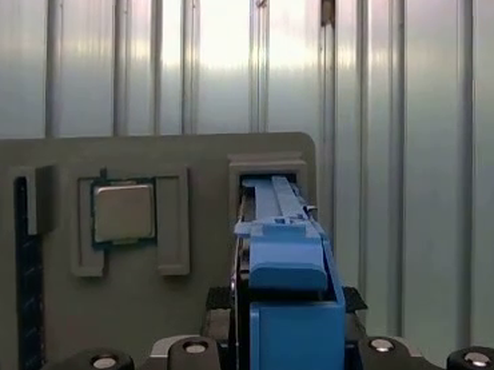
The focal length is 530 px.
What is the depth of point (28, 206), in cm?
27.6
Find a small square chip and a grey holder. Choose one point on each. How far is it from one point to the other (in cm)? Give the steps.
Small square chip: at (124, 211), depth ≈ 28.8 cm
Grey holder: at (208, 163), depth ≈ 29.8 cm
Offset in the image plane ≈ 5.2 cm
Depth offset = 29.8 − 28.8 = 1.0 cm
Distance = √(offset in the image plane² + depth offset²) = √(5.2² + 1.0²) = 5.3 cm
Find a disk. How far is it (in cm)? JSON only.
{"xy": [282, 229], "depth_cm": 14.1}
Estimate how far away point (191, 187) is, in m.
0.296
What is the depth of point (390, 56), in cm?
30.9
